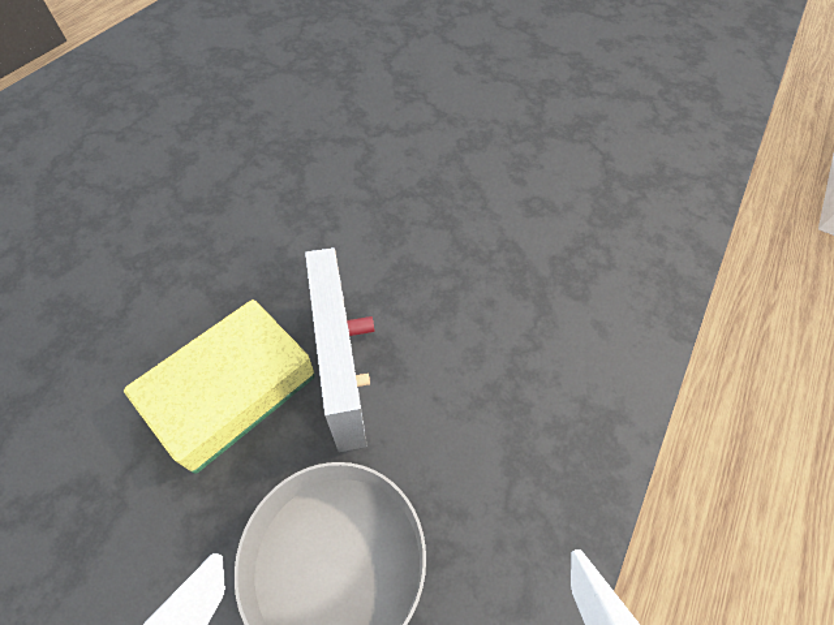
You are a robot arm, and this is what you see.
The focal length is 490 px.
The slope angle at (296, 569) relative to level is 0°.
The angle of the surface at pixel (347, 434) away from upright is 0°.
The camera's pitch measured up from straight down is 31°.
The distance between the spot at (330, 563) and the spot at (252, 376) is 5.0 inches.
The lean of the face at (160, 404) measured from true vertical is 90°.
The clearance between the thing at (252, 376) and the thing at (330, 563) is 2.2 inches.
